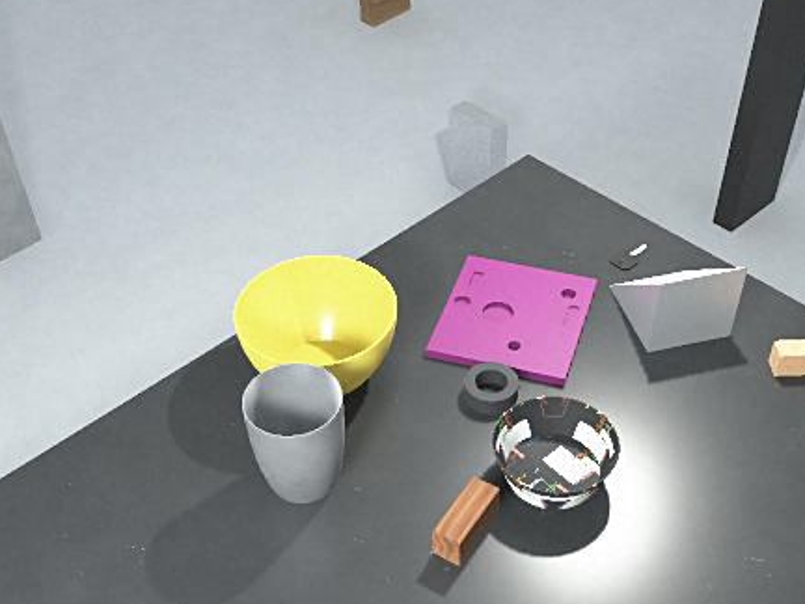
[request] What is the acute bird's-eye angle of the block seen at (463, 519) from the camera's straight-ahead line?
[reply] About 34 degrees
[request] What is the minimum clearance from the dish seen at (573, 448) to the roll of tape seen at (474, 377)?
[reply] About 4 centimetres
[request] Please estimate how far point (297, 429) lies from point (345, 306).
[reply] About 17 centimetres
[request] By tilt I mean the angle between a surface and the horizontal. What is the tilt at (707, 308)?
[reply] About 90 degrees
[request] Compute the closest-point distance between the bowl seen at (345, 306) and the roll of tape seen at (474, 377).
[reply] About 8 centimetres
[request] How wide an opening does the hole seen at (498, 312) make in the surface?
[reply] About 3 centimetres
